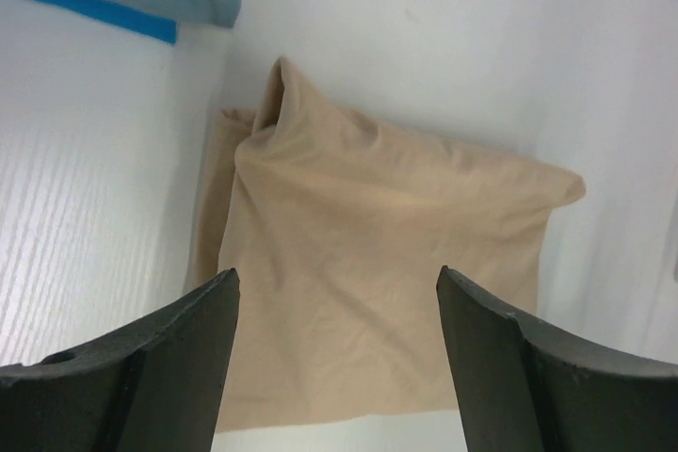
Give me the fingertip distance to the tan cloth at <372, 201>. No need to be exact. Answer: 12 cm
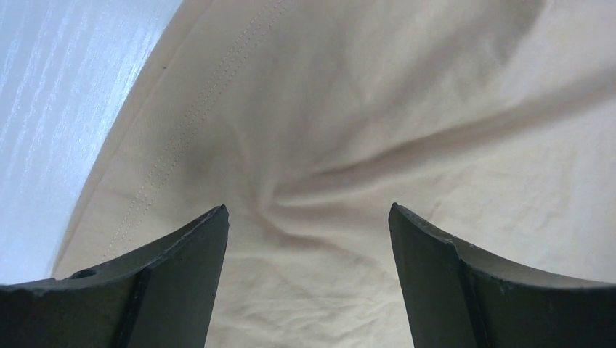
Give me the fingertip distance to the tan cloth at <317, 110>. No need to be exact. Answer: 5 cm
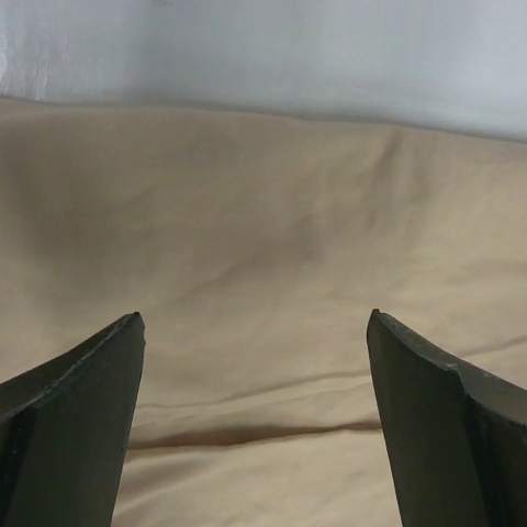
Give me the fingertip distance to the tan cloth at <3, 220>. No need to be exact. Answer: 9 cm
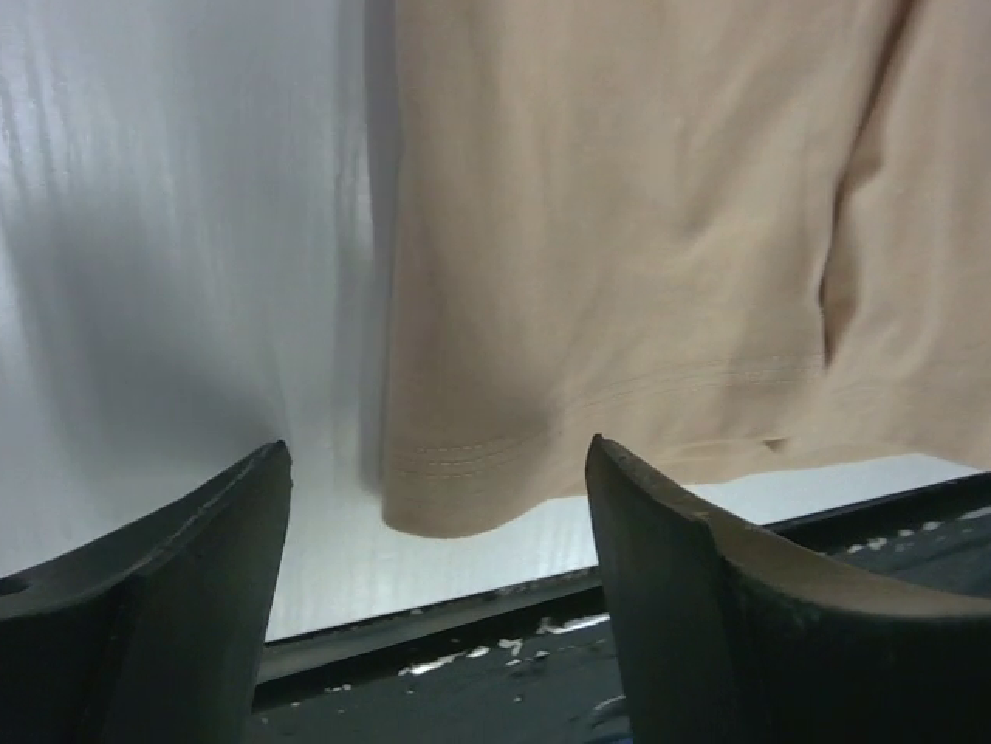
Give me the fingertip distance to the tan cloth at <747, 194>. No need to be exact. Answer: 11 cm
